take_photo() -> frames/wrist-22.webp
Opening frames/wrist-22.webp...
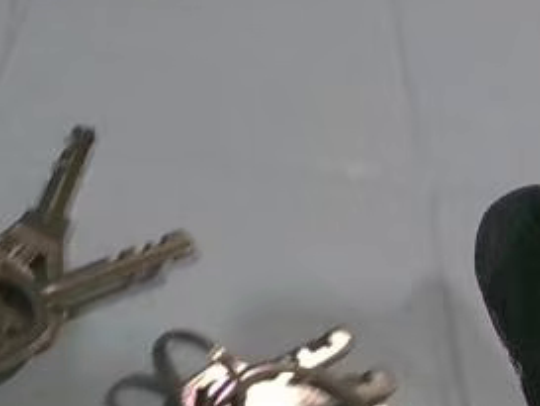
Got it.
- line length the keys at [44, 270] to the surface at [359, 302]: 6.5 centimeters.
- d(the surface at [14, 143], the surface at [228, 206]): 4.9 centimeters.
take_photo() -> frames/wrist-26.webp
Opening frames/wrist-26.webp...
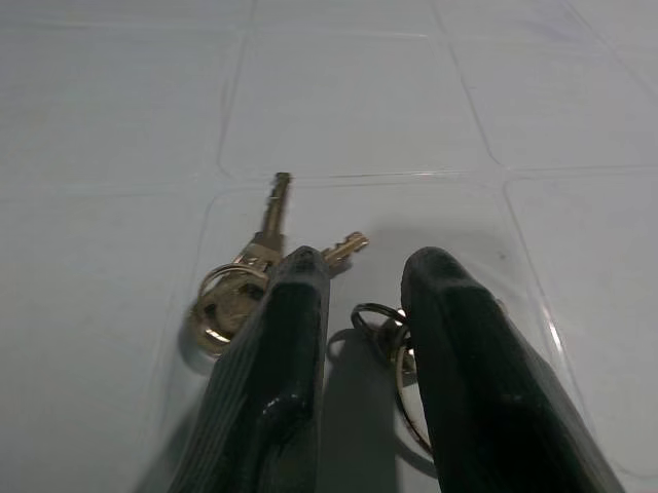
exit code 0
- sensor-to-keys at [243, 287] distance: 11.4 centimeters.
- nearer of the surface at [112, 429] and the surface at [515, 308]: The surface at [112, 429].
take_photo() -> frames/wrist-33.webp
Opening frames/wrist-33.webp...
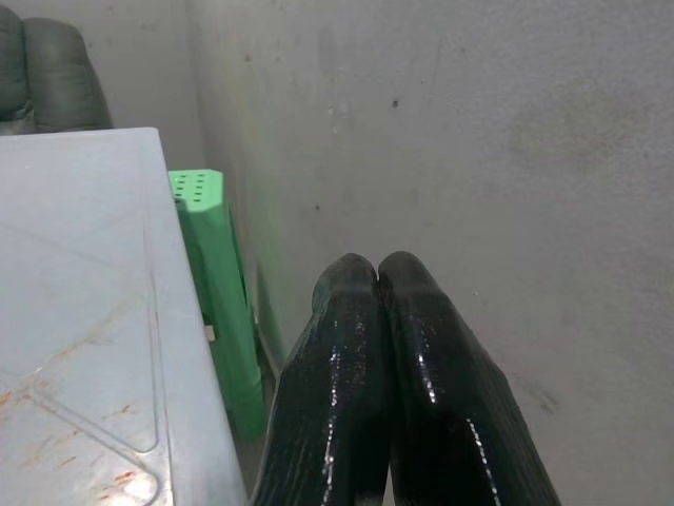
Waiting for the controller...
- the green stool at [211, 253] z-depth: 82.9 centimeters.
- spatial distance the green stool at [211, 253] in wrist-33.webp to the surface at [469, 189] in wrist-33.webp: 59.9 centimeters.
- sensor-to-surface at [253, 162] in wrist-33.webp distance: 101.9 centimeters.
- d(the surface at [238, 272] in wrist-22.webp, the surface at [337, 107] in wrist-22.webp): 7.1 centimeters.
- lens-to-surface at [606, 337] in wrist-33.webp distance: 26.0 centimeters.
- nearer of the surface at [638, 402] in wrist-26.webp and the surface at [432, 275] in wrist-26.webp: The surface at [432, 275] in wrist-26.webp.
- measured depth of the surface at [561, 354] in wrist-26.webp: 11.5 centimeters.
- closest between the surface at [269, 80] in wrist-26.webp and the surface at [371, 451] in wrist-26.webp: The surface at [371, 451] in wrist-26.webp.
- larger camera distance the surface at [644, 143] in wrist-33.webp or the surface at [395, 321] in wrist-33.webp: The surface at [644, 143] in wrist-33.webp.
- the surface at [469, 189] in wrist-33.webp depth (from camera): 34.5 centimeters.
